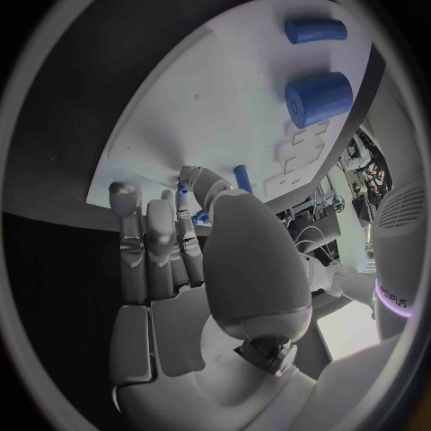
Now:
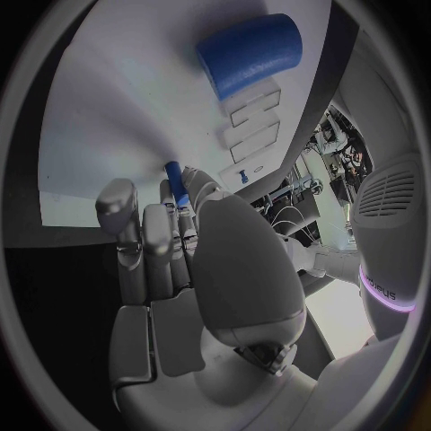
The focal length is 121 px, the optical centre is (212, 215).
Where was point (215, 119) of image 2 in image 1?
[279, 136]
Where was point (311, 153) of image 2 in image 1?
[334, 169]
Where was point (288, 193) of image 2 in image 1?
[310, 208]
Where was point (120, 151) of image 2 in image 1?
[210, 145]
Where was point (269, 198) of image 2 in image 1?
[292, 212]
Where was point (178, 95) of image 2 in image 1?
[263, 112]
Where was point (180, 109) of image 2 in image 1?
[260, 123]
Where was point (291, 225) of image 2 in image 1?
[312, 244]
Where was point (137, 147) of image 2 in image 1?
[223, 146]
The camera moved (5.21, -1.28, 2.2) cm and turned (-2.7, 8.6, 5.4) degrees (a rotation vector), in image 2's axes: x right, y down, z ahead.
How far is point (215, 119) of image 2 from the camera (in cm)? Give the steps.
Match in image 1: (279, 136)
Lens distortion: too large to triangulate
Depth ≈ 10.9 cm
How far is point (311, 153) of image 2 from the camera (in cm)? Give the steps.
Match in image 1: (334, 169)
Lens distortion: too large to triangulate
Depth ≈ 225.4 cm
